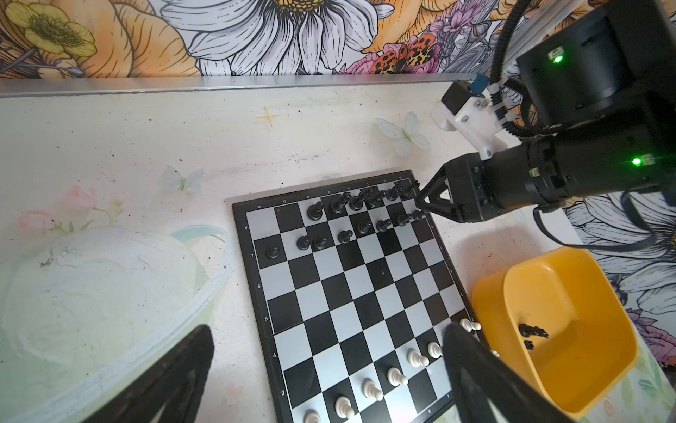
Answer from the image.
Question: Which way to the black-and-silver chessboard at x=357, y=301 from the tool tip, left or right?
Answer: Right.

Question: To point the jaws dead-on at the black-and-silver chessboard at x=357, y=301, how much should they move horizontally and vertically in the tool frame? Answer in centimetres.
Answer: 3.6 cm right and 14.0 cm down.

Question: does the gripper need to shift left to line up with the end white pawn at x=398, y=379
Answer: No.

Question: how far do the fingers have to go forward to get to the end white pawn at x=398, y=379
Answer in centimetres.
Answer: Roughly 9.0 cm.

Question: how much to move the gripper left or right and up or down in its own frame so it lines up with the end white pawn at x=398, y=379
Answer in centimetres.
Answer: 7.7 cm right and 19.1 cm down.

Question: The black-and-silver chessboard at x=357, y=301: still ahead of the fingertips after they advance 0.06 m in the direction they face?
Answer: Yes.

